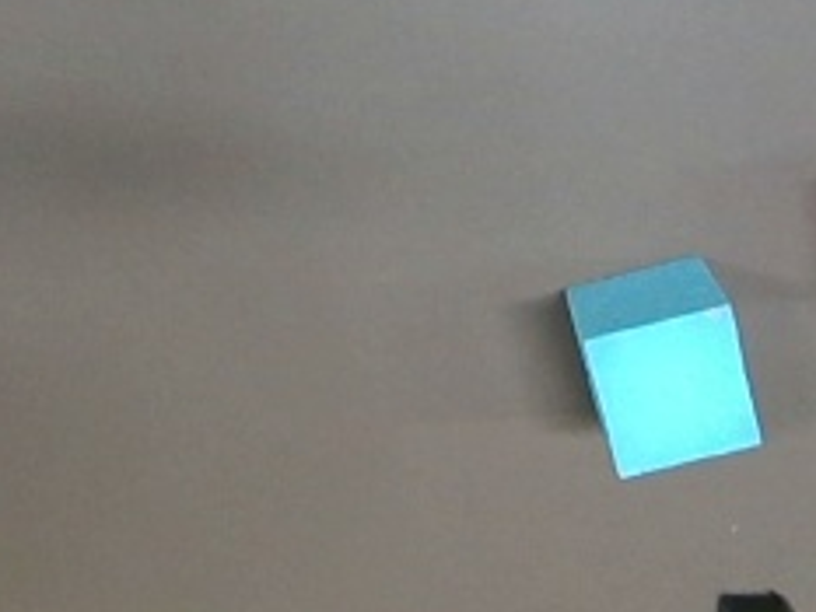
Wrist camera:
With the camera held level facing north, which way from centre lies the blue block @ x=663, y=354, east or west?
East
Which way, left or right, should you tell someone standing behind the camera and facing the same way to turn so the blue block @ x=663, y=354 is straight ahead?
Right
